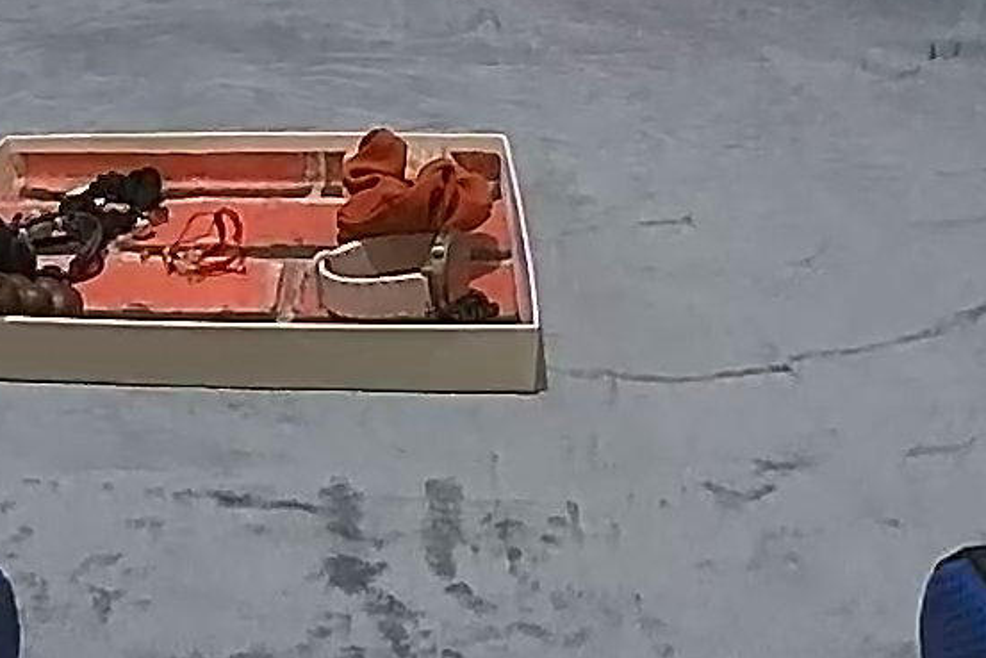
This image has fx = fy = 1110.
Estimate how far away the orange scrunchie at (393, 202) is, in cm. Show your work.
True size ≈ 7.5 cm
Opposite edges: (344, 186), (484, 178)
Apparent size = sqrt((484 - 344)^2 + (186 - 178)^2) = 140 px
Distance from the camera = focal length * true size / apparent size = 1110 * 7.5 / 140 = 59.5 cm
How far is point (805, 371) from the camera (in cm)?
51.8
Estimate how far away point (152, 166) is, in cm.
69.4
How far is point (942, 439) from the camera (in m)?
0.46
